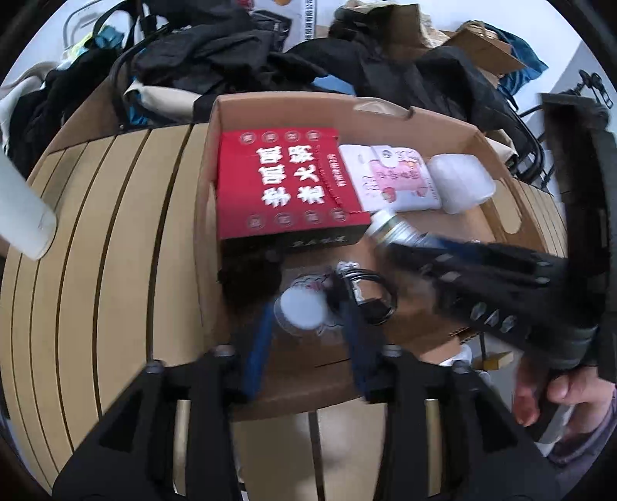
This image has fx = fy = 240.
<question>Locate a cardboard box and estimate the distance from the camera (cm). Not visible? Then just say 'absent'.</question>
<answer>(285,108), 17.1cm</answer>
<question>From where the camera sits, does the spot at pixel (331,246) lie nearer than the white plastic container located at (461,180)? Not visible? Then just say 'absent'.</question>
<answer>Yes</answer>
<question>Give me the depth of the spot at pixel (347,48).</question>
<answer>36.1cm</answer>
<question>Does the photo show a red box?</question>
<answer>Yes</answer>
<question>Can you see the white strawberry-print pack?</question>
<answer>Yes</answer>
<question>Is the spot at pixel (118,266) more than 30cm from where the picture was taken?</question>
<answer>No</answer>
